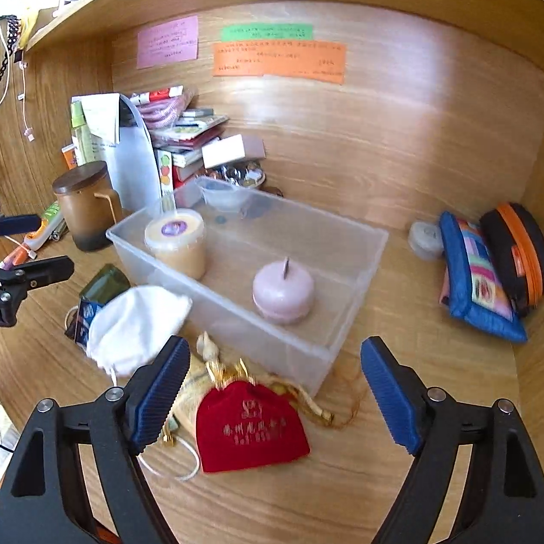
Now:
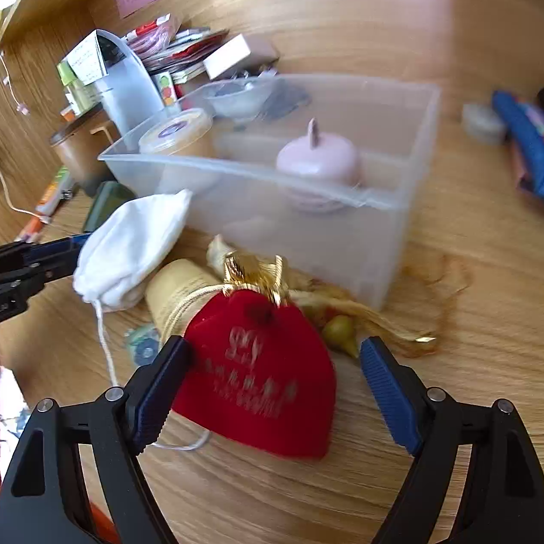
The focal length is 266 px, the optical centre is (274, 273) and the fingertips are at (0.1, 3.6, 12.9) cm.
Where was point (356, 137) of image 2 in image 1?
[316, 256]
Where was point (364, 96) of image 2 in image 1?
[330, 223]
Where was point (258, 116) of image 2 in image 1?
[239, 212]
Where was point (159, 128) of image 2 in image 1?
[161, 220]
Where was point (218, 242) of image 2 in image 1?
[205, 338]
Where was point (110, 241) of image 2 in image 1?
[123, 326]
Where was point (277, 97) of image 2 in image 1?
[258, 202]
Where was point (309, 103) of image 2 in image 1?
[284, 212]
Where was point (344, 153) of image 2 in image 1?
[305, 288]
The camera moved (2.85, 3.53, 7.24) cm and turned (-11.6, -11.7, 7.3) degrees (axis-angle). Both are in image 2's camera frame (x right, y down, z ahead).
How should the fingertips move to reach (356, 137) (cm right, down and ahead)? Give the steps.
In image 1: (316, 256)
Lens distortion: too large to triangulate
Estimated depth ≈ 21.9 cm
Right of the camera ≈ 7.8 cm
Down from the camera ≈ -12.8 cm
Offset = (right, down, depth) - fingertips = (7.8, -12.8, 21.9) - (0.1, 3.6, 12.9) = (7.7, -16.4, 9.0) cm
Would the fingertips close on that exact spot? no
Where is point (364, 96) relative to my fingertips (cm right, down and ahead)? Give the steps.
In image 1: (330, 223)
Lens distortion: too large to triangulate
Estimated depth ≈ 18.0 cm
Right of the camera ≈ 7.7 cm
Down from the camera ≈ -15.0 cm
Offset = (right, down, depth) - fingertips = (7.7, -15.0, 18.0) - (0.1, 3.6, 12.9) = (7.6, -18.6, 5.1) cm
Would the fingertips close on that exact spot? no
